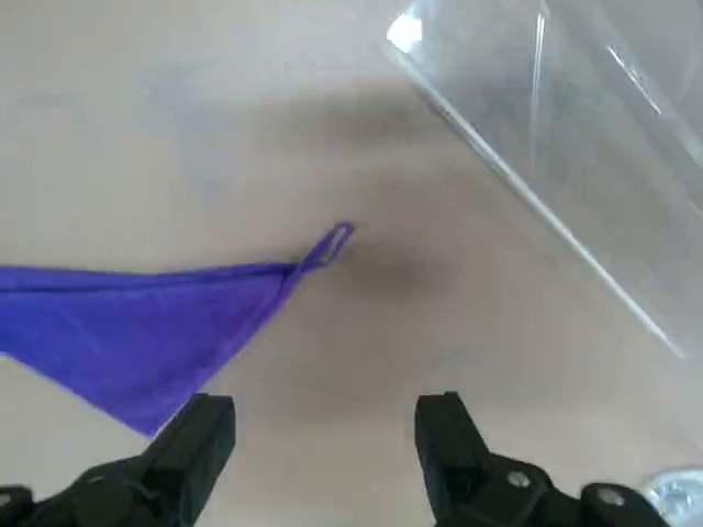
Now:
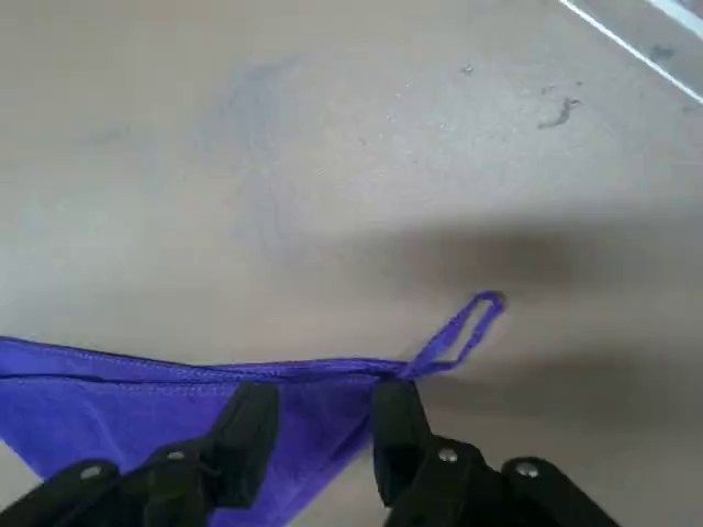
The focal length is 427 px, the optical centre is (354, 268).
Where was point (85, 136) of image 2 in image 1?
[27, 100]
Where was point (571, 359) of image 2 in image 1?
[388, 258]
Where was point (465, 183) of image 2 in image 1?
[331, 159]
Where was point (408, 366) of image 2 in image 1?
[298, 266]
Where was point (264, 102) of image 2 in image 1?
[192, 92]
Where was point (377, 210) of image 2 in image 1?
[277, 172]
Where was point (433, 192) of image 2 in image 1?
[312, 163]
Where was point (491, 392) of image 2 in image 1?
[346, 278]
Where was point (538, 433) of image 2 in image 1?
[371, 297]
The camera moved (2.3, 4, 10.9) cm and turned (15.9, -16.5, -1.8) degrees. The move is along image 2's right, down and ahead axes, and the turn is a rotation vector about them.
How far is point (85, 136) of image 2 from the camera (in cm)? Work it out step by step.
Match in image 1: (27, 100)
Lens distortion: small
With the camera's turn undone = (27, 100) rotated by (-15.9, 16.5, 1.8) degrees = (206, 235)
Disparity in x = 206 - 85 = 121 px
Pixels from centre = 206 - 354 = -148 px
Depth = (focal length * move right - pixels from centre * move ahead) / disparity = (427 * 2.3 - (-148) * 10.9) / 121 = (982.1 - (-1613.2)) / 121 = 2595.3 / 121 = 21.4 cm
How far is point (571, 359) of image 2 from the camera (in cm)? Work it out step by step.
Match in image 1: (388, 258)
Lens distortion: small
With the camera's turn undone = (388, 258) rotated by (-15.9, 16.5, 1.8) degrees = (521, 387)
Disparity in x = 521 - 571 = -50 px
Pixels from centre = 521 - 354 = 167 px
Depth = (focal length * move right - pixels from centre * move ahead) / disparity = (427 * 2.3 - 167 * 10.9) / (-50) = (982.1 - 1820.3) / (-50) = -838.2 / (-50) = 16.8 cm
